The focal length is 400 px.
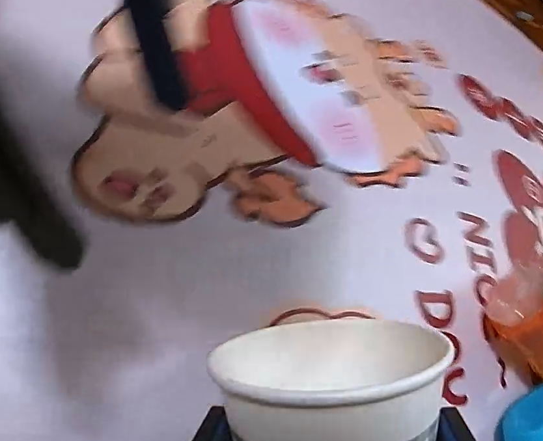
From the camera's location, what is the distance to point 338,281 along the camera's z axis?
0.634 feet

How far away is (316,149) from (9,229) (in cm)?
16.3

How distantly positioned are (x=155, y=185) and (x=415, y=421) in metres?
0.14

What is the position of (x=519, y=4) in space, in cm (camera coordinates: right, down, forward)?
(89.9, -93.1, 118.8)

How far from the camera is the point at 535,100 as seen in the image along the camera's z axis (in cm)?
44.0

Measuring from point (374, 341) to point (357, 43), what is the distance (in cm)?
24.7

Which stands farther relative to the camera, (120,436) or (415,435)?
(120,436)

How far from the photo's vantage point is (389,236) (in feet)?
0.72

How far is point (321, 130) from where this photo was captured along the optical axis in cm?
23.3

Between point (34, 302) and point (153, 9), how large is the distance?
0.387 feet

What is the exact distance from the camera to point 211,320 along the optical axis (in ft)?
0.53

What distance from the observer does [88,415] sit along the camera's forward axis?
12.7cm

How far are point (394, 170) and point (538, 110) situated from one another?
0.35m

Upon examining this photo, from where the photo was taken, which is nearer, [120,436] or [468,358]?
[120,436]

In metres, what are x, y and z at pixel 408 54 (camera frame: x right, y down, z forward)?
(0.113, -0.153, 0.320)

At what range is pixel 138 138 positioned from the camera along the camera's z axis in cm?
18.4

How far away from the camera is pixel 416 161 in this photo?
25.9 centimetres

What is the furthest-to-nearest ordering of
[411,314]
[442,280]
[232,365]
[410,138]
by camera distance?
[410,138], [442,280], [411,314], [232,365]

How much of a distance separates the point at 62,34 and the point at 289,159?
157mm

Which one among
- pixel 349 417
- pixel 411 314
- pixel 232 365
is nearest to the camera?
pixel 349 417

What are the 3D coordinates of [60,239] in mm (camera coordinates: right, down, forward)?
(-51, 2, 87)

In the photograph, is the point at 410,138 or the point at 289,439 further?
the point at 410,138

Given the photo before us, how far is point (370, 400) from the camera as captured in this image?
0.239ft
